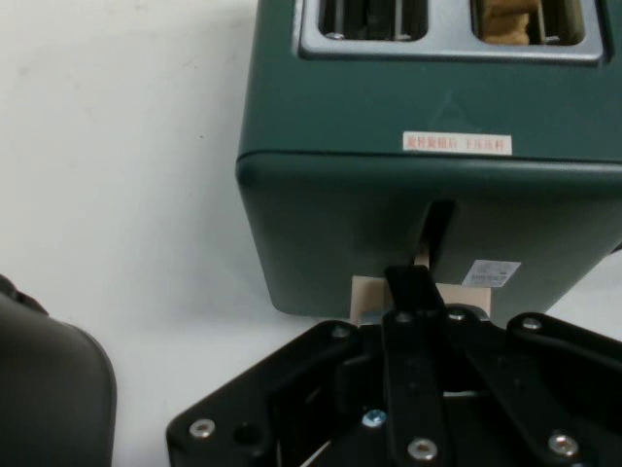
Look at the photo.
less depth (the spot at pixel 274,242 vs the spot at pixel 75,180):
the spot at pixel 274,242
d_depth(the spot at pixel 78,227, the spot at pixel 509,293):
10.3 cm
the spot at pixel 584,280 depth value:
33.2 cm
